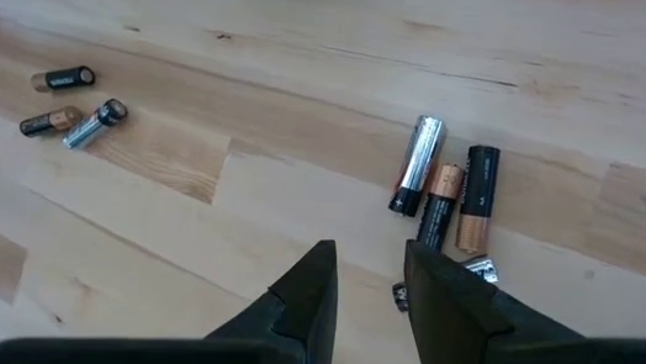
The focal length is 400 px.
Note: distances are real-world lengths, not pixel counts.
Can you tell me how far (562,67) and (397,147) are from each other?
84 mm

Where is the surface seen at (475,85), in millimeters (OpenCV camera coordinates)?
(75, -47, 197)

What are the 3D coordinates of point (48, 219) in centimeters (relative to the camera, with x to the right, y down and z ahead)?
(-20.5, 2.8, 30.1)

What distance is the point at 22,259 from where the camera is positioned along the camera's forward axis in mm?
308

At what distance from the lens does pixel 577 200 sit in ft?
0.581

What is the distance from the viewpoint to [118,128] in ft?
0.925

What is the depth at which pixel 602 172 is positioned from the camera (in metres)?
0.175

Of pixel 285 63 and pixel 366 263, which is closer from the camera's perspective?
pixel 366 263

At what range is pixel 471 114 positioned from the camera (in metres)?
0.197

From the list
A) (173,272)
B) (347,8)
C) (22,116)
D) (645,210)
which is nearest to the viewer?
(645,210)

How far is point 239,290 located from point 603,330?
0.602 feet

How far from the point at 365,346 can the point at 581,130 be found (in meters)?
0.147

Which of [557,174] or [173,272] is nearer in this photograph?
[557,174]

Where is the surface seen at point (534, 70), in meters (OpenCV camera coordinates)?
(0.099, -0.052, 0.188)

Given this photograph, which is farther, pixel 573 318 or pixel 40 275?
pixel 40 275

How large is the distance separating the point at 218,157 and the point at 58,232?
14.8cm

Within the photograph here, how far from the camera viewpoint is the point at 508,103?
0.191 metres

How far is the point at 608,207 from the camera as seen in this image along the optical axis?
6.80 inches

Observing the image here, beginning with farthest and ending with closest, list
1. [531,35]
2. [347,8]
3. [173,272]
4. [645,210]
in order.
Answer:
[173,272] → [347,8] → [531,35] → [645,210]

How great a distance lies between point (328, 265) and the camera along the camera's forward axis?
0.089 meters

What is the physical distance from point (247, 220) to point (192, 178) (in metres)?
0.048

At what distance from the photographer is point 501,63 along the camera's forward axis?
19.4 cm

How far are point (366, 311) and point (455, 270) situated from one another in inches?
5.23
